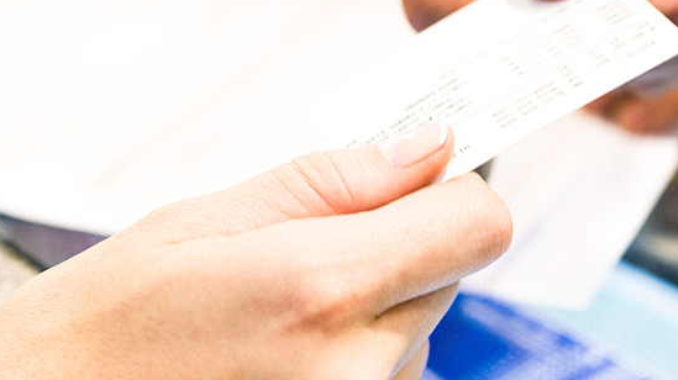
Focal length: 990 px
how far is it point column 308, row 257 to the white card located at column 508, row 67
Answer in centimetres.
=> 6
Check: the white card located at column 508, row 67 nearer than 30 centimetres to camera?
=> yes
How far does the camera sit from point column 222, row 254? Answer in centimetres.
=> 17
